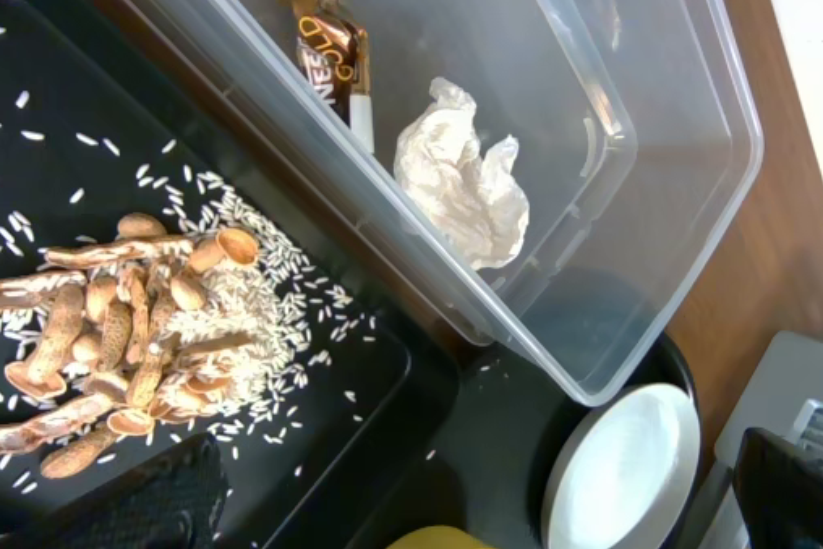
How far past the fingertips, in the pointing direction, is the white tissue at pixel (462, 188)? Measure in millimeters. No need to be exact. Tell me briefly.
172 millimeters along the approach axis.

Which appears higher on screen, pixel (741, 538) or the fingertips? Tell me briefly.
The fingertips are higher in the image.

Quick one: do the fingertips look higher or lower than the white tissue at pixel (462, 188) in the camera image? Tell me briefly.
In the camera image, the fingertips appear lower than the white tissue at pixel (462, 188).

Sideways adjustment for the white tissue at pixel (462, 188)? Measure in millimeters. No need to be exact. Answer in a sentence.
My estimate is 10 millimeters left.

